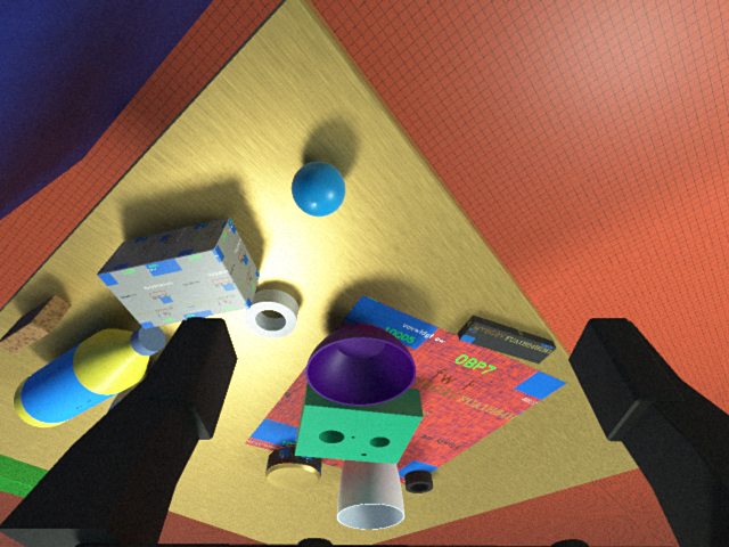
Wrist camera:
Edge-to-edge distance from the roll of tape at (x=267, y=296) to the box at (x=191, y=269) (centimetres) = 2.0
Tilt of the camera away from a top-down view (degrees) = 39
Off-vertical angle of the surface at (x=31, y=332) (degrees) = 89
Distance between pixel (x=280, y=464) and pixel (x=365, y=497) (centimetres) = 13.2
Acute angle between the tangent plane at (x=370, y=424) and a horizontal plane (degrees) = 0
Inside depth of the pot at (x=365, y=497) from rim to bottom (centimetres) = 7.6
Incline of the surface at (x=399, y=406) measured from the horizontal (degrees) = 90
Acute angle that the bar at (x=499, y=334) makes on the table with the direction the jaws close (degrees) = 24
